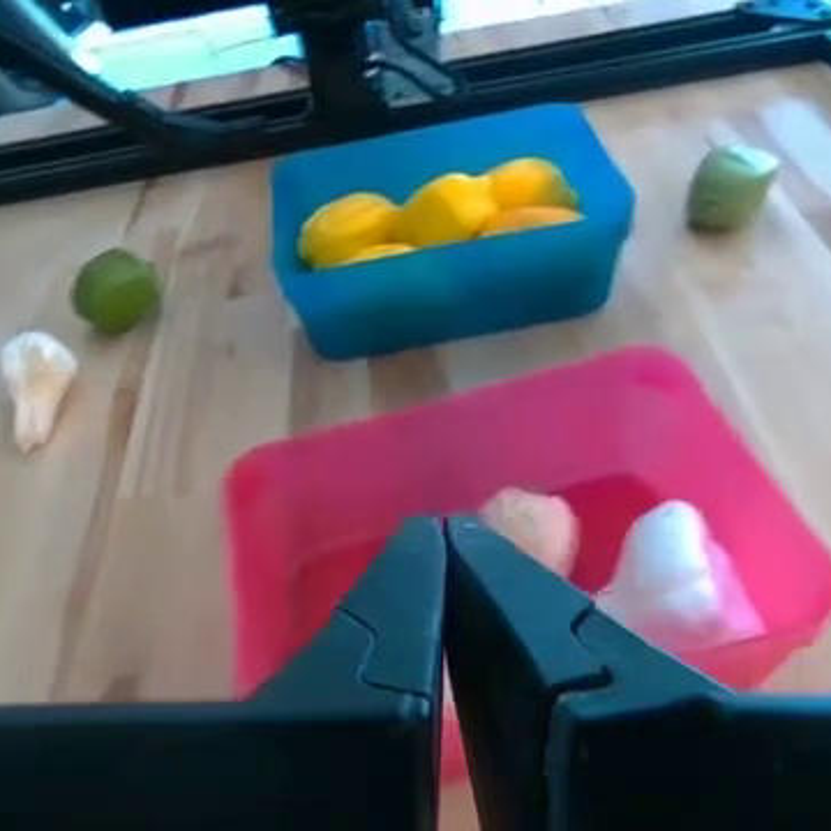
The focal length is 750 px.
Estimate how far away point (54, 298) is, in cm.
50.9
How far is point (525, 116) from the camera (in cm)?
44.7
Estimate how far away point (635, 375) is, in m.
0.299
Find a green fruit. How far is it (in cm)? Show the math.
Position in the image: (118, 287)
Edge pixels: (87, 319), (144, 262)
Size in pixels = sqrt((144 - 87)^2 + (319 - 262)^2) = 81 px
Actual size: about 4.9 cm
Depth = focal length * actual size / size in pixels = 750 * 4.9 / 81 = 45.4 cm
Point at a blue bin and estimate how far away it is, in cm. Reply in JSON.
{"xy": [497, 285], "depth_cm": 38.6}
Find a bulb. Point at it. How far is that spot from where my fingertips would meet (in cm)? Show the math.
Where the fingertips would meet: at (455, 544), depth: about 10.9 cm
Bulb: at (35, 358), depth: about 41.1 cm
Forward = object depth - fingertip depth = 41.1 - 10.9 = 30.2 cm
Right of the fingertips: about -20.2 cm
Down from the fingertips: about -5.1 cm
Straight-line distance = sqrt(forward^2 + right^2 + down^2) = sqrt(30.2^2 + (-20.2)^2 + (-5.1)^2) = 36.7 cm
